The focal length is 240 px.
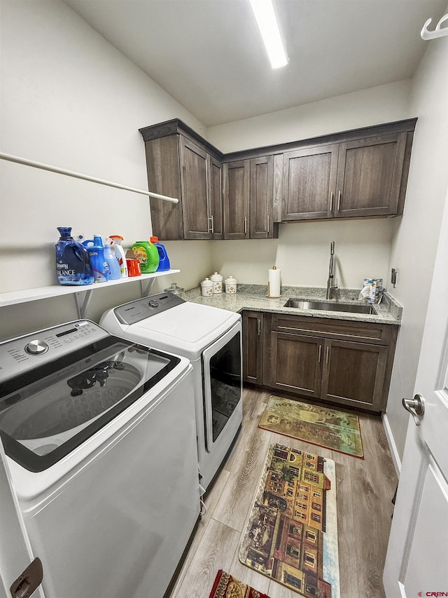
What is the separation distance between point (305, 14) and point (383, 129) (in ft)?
3.11

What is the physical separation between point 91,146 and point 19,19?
535 millimetres

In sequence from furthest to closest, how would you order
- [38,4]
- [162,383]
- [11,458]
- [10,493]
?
[38,4], [162,383], [11,458], [10,493]

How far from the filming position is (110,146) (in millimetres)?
1601

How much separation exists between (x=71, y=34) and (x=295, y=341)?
2531mm

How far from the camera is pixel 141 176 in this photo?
6.10 feet

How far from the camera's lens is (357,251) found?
232 cm

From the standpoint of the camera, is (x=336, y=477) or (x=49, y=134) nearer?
(x=49, y=134)

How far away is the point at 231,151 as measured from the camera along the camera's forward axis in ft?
8.57

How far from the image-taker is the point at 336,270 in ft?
7.93

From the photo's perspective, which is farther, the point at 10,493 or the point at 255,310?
the point at 255,310

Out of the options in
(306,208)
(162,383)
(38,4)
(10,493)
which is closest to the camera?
(10,493)

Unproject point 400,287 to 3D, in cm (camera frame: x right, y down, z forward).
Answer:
(132, -9, 177)

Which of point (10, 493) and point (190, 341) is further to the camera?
point (190, 341)

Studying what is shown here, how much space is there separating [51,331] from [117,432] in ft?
2.49

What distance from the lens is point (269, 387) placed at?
237 cm

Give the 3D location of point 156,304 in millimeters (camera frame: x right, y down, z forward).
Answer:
(-493, 41, 1730)

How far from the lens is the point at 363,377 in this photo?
1964 mm

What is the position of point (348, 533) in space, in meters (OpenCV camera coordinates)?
(0.66, 1.23, 1.24)

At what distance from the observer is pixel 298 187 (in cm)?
217

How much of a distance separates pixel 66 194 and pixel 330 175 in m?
2.00

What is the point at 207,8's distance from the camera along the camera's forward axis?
134 cm

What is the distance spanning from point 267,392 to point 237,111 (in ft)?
9.30
